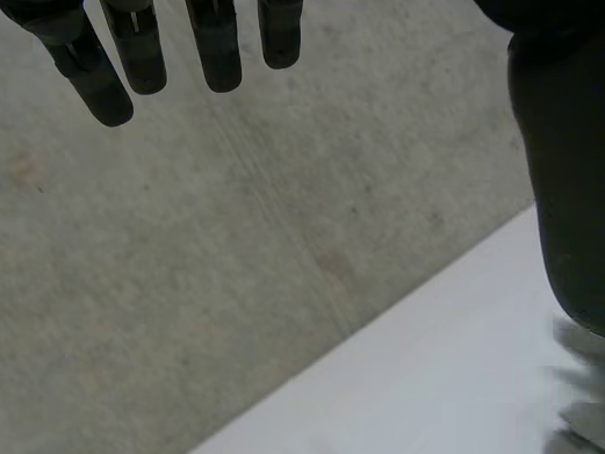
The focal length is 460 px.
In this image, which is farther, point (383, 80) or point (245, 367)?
point (383, 80)

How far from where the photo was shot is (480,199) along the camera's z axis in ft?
2.42

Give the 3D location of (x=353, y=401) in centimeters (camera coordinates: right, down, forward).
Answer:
(5.5, 18.9, 48.9)

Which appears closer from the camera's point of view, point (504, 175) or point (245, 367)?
point (245, 367)

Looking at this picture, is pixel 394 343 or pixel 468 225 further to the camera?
pixel 468 225

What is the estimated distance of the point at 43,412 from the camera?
52.3 cm

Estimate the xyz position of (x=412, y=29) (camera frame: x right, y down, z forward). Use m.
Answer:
(0.172, -0.308, 0.721)

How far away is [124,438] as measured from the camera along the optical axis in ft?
1.80

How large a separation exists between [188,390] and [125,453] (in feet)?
0.34

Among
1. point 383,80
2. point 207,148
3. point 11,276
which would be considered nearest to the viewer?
point 11,276

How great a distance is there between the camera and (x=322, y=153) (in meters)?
0.66

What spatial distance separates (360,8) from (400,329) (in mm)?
475

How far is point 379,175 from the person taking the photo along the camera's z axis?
0.68 m

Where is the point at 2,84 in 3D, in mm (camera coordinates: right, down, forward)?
(-358, -171, 538)

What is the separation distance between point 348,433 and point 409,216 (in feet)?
1.17

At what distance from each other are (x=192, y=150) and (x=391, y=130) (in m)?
0.30

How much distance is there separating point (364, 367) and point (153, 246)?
0.990ft

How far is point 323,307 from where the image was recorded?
642 mm

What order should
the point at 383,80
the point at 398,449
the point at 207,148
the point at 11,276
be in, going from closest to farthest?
the point at 398,449
the point at 11,276
the point at 207,148
the point at 383,80

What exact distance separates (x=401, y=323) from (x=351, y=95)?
33.5cm

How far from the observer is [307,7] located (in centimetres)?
66.8

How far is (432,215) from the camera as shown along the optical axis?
2.320ft

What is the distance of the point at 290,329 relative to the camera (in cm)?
62.4
